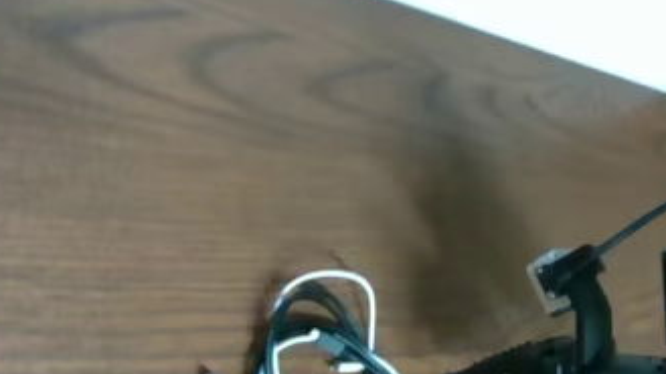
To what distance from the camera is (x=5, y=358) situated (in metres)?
0.357

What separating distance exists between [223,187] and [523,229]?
1.125ft

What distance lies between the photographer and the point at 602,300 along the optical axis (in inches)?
16.47

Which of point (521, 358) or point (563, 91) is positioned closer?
point (521, 358)

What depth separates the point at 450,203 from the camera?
60.8 cm

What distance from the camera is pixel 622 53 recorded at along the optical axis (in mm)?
826

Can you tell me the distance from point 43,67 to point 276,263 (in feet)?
0.631

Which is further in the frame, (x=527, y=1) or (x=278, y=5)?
(x=527, y=1)

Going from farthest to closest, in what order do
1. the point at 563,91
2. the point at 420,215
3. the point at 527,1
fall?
the point at 563,91 > the point at 527,1 > the point at 420,215

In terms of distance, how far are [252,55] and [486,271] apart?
292 mm

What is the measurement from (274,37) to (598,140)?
48.4 centimetres

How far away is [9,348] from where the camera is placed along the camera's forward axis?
1.180 ft

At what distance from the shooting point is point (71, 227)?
15.63 inches

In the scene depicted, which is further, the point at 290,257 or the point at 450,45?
the point at 450,45

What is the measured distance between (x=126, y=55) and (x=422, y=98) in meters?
0.280

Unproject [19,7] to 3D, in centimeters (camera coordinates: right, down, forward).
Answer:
(-18.5, -10.6, 41.5)

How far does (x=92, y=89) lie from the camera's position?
1.406 feet

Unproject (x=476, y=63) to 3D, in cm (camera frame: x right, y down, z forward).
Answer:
(15.3, -13.0, 69.3)

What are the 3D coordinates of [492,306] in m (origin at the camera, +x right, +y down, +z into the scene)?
(0.152, 0.113, 0.606)

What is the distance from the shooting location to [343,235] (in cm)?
51.8

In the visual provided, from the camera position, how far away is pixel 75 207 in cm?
40.2

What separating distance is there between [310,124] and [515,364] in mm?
243

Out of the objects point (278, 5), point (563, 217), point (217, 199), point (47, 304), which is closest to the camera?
point (47, 304)
